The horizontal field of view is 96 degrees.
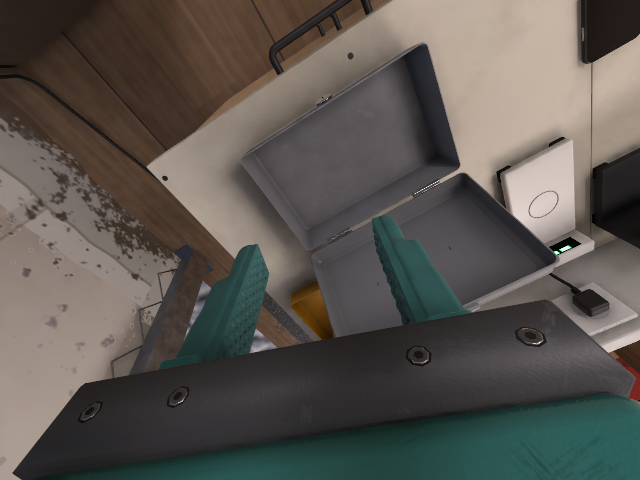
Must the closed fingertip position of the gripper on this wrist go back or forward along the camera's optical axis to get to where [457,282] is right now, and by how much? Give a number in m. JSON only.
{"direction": "forward", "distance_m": 0.193}

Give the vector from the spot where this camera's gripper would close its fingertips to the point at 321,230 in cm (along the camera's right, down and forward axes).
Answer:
(0.3, -1.9, 30.4)

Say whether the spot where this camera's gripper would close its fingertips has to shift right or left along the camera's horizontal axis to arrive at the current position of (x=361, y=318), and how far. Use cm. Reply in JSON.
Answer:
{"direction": "right", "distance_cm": 5.5}

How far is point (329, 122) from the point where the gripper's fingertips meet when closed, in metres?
0.289

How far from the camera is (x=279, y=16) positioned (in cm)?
102.2

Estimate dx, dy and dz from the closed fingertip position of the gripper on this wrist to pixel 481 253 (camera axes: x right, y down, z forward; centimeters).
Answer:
(19.8, 1.3, 19.9)

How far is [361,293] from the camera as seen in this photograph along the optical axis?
39.4cm

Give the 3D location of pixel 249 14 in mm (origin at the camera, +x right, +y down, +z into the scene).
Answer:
(-246, -787, 1007)

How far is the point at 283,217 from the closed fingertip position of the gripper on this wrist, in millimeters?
260

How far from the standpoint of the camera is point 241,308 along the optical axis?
11.3 centimetres

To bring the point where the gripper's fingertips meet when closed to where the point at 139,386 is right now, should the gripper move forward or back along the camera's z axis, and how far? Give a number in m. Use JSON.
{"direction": "back", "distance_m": 0.087}

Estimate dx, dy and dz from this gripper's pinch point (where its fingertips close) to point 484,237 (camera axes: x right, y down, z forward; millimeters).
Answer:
(207, -7, 208)

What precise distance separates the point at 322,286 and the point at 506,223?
0.247m

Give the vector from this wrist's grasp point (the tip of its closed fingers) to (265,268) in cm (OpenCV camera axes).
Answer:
(-2.8, 1.2, 0.2)

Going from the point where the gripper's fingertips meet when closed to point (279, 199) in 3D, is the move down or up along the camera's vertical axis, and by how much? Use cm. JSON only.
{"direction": "up", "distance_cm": 6.3}

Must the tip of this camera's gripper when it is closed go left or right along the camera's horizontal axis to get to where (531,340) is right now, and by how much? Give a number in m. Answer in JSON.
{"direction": "right", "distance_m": 0.040}

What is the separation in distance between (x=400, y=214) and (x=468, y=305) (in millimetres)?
166

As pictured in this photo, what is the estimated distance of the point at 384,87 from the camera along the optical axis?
377mm

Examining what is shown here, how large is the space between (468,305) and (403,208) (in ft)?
0.545

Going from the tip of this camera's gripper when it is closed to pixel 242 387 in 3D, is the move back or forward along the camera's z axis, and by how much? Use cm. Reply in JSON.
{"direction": "back", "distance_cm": 9.3}
